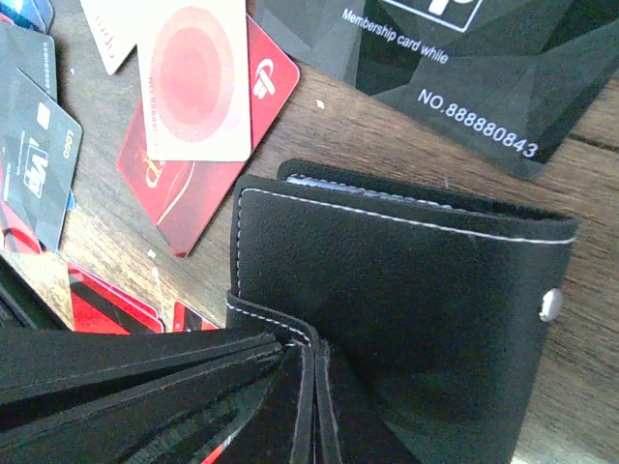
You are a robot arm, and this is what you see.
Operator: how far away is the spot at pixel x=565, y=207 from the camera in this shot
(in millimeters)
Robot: 89 mm.
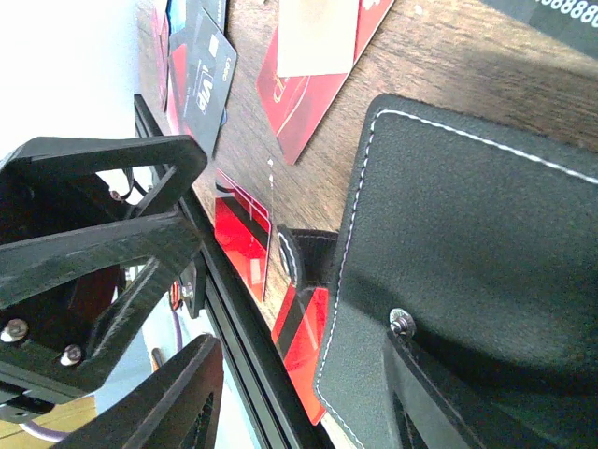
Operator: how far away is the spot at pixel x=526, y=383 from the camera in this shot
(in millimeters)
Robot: 67 mm.
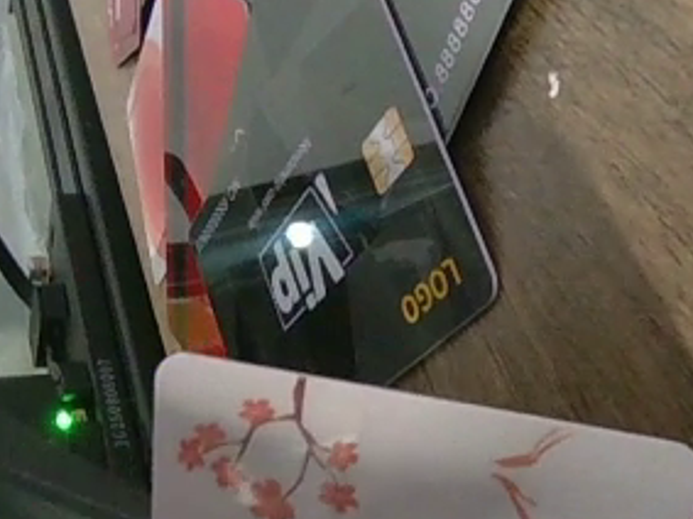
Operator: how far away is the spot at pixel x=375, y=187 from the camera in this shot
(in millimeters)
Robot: 139 mm.
